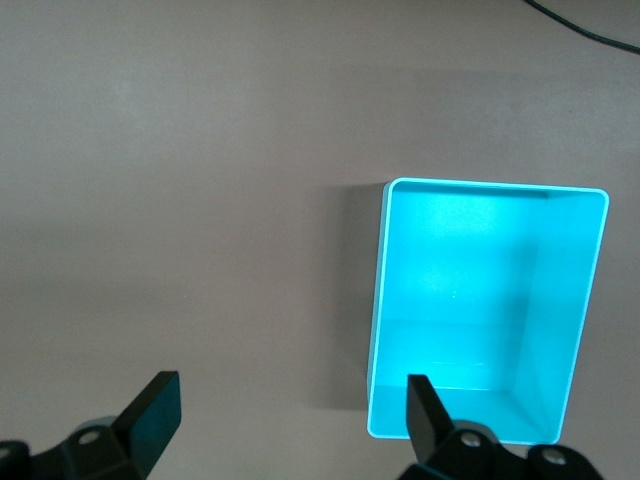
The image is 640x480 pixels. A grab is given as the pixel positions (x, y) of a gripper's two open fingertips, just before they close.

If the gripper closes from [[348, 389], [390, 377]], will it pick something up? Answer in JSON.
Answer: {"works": true}

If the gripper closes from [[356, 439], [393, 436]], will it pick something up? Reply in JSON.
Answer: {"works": false, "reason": "misses"}

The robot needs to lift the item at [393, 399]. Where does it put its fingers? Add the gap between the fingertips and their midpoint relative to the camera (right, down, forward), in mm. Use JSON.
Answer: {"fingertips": [[357, 375], [383, 369]], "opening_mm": 32, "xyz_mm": [59, 161, 474]}

